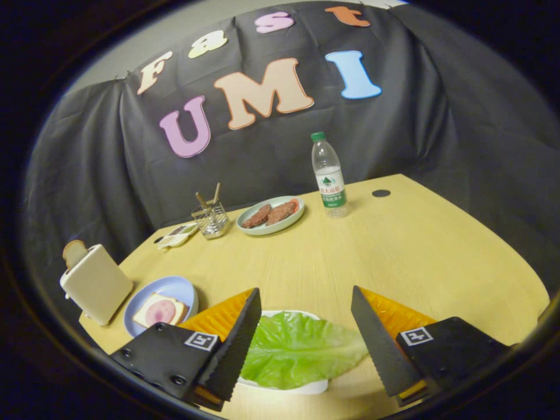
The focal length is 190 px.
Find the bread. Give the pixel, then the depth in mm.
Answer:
(160, 311), 268 mm

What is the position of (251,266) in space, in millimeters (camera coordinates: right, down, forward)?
(-60, 132, 374)

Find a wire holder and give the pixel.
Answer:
[210, 217]

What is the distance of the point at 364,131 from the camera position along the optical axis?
617 mm

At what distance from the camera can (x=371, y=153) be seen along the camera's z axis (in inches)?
24.94

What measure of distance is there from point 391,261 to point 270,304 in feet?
0.689

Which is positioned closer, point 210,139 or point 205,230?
point 205,230

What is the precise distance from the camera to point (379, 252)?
29.5 cm

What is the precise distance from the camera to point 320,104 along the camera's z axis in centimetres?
62.3

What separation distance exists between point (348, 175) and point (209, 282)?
63.5 cm

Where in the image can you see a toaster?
(97, 284)

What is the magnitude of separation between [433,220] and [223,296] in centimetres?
46.0

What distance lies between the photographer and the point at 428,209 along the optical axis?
351 millimetres

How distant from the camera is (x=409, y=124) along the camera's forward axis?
21.20 inches

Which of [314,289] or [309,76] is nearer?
[314,289]

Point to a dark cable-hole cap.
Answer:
(380,193)

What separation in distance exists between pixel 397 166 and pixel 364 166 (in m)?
0.138

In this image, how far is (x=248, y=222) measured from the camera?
1.812 ft

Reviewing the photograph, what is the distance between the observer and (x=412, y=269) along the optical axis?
0.229 meters

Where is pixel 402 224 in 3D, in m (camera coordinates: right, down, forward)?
(0.254, 0.034, 0.340)

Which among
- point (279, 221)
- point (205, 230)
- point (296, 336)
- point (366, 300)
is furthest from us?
point (205, 230)

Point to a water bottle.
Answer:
(329,178)
